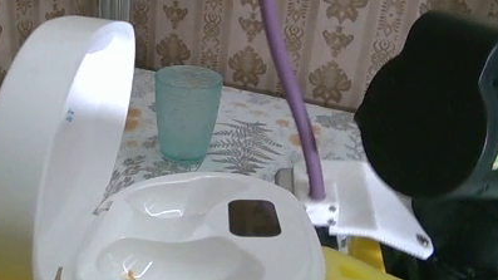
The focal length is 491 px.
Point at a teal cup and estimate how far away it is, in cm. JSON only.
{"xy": [188, 115], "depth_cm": 53.3}
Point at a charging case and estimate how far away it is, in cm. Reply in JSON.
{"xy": [186, 265], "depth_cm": 6.7}
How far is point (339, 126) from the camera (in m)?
0.690
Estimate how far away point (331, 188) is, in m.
0.254
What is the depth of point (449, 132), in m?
0.170
